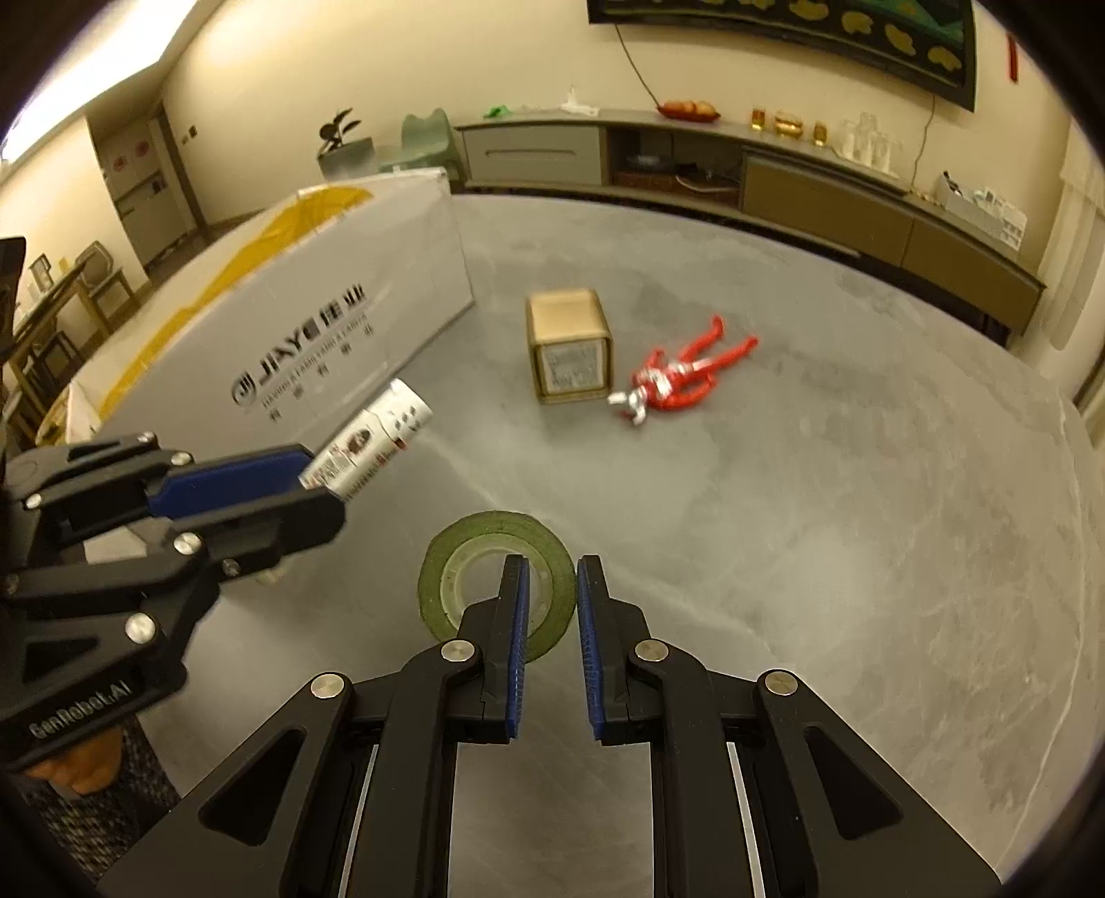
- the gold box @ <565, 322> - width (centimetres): 4.5
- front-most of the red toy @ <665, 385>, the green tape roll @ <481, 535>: green tape roll
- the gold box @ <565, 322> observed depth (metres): 0.233
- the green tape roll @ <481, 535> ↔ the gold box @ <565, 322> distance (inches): 5.9
